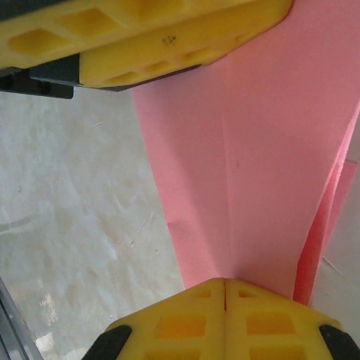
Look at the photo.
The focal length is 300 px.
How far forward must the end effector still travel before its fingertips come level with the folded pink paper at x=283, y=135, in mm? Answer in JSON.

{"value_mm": 12}

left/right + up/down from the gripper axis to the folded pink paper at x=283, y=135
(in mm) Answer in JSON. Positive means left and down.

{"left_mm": -16, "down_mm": -48}

